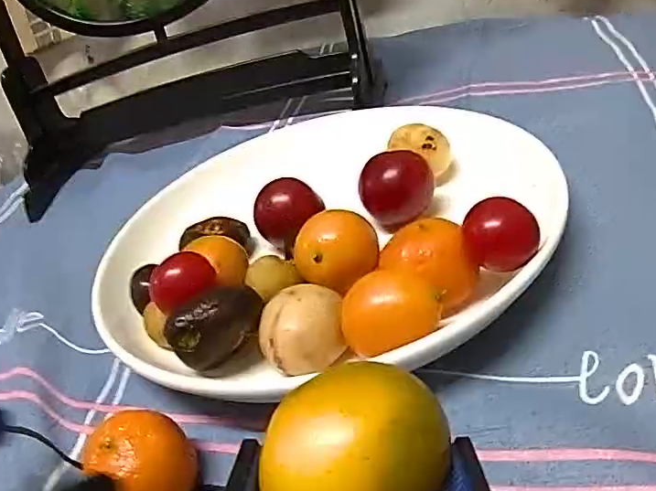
- How far back from the lens is the white plate?
- 30.7 cm from the camera.
- How far is the round red fruit at [502, 233] from me, looking through this camera?
- Its depth is about 21.2 cm.
- Looking at the round red fruit at [502, 233], how wide is it?
- Close to 3.0 cm.
- Estimate depth: the large orange at [431, 246].
- The large orange at [431, 246] sits about 22.8 cm away.
